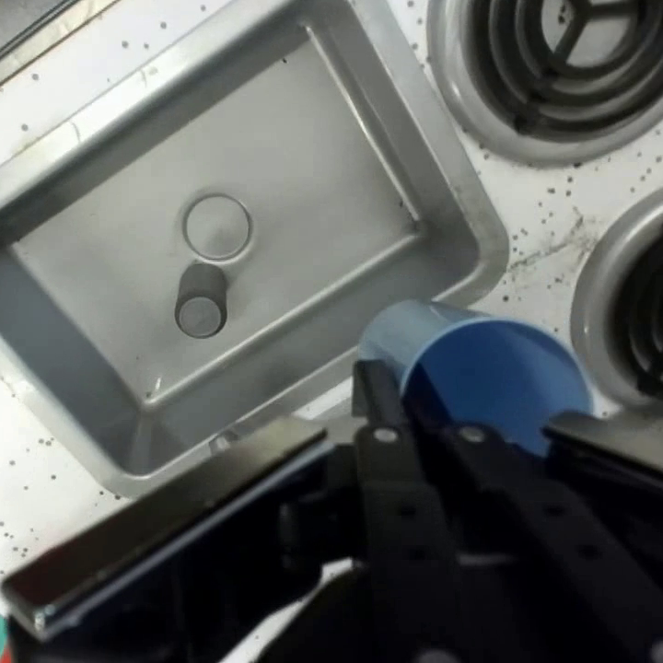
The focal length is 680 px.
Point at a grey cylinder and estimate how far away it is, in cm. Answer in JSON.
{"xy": [199, 311], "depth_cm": 35.1}
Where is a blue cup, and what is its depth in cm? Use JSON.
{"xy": [482, 369], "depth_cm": 19.6}
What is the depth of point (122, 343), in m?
0.413
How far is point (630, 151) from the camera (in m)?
0.313
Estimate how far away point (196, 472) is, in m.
0.115
